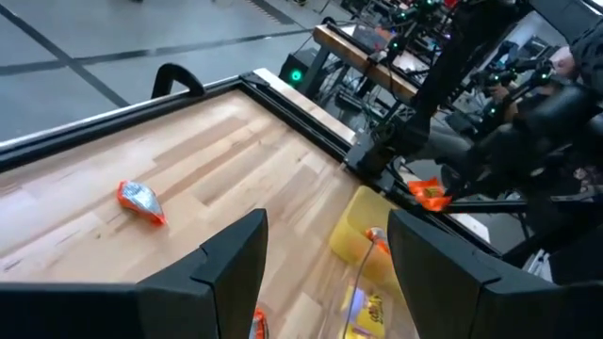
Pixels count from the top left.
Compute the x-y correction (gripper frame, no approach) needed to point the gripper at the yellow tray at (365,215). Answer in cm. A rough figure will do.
9 cm to the right, 19 cm down

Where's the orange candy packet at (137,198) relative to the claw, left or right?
left

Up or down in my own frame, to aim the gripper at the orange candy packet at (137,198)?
down

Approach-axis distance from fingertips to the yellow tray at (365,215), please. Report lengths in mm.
approx. 374 mm

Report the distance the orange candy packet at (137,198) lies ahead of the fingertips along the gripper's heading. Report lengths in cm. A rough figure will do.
approx. 25 cm

